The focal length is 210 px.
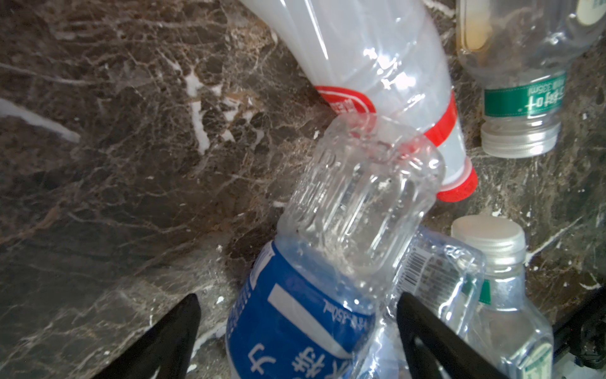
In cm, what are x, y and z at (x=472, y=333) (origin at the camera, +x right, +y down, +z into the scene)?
(13.2, 10.6, 16.0)

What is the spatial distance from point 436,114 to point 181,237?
0.14 meters

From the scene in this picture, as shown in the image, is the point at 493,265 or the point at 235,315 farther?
the point at 493,265

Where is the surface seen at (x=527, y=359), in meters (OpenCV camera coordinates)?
(0.150, 0.107, 0.139)

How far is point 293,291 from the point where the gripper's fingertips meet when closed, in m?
0.02

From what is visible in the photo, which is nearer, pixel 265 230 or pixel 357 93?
pixel 357 93

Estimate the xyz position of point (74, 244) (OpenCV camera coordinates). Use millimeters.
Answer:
(-110, 28, 105)

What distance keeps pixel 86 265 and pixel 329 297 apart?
0.398 feet

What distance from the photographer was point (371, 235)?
0.286ft

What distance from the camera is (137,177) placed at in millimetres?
109

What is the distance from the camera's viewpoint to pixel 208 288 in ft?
0.42

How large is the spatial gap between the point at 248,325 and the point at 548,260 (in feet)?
1.11

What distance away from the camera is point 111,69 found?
0.327ft

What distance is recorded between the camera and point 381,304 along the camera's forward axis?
96 millimetres

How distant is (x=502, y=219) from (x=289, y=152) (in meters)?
0.16

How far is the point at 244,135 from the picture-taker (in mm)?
122

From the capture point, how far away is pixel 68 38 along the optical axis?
9.4cm

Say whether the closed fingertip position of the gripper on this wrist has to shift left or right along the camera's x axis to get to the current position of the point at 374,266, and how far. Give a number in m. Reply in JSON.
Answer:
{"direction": "right", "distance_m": 0.032}

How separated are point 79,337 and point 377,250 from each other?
0.16 meters

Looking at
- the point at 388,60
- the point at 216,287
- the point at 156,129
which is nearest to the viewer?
the point at 388,60

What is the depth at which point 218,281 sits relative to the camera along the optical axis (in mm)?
129

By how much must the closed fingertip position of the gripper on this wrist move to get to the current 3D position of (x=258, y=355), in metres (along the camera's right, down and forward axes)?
(-0.016, 0.013, -0.011)

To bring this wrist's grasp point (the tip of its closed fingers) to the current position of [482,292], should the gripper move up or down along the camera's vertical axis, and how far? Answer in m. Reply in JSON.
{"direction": "down", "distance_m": 0.022}

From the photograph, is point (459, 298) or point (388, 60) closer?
point (388, 60)

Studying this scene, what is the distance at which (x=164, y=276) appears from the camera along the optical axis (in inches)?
4.69

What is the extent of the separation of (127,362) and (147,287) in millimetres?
68

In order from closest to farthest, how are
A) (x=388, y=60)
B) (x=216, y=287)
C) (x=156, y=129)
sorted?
1. (x=388, y=60)
2. (x=156, y=129)
3. (x=216, y=287)
